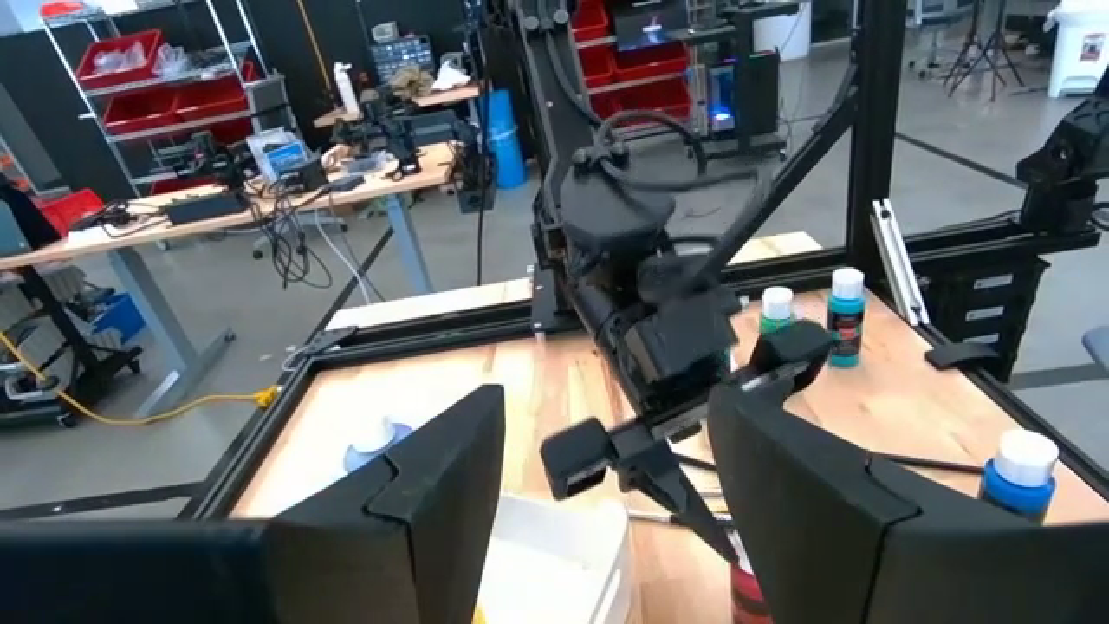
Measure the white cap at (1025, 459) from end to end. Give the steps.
Real size ≈ 3.2 cm
Endpoints: (1017, 484), (1034, 433)
Apparent size = √((1034 - 1017)² + (484 - 433)²) = 54 px
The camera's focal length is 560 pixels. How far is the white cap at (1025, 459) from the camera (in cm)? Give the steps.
Depth = focal length × real size / apparent size = 560 × 3.2 / 54 = 33.2 cm
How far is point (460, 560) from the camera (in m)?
0.08
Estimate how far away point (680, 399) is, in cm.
31.4
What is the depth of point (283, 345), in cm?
274.7
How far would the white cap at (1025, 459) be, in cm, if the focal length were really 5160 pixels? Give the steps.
Depth = focal length × real size / apparent size = 5160 × 3.2 / 54 = 305.8 cm
